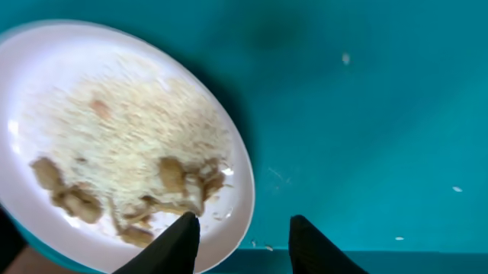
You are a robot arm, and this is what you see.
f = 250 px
**Is the tool tip left of the plate at [44, 41]?**
No.

**How much does the wrist need to advance for the fingertips to be even with the plate at [44, 41]? Measure in inches.**
2.5 in.

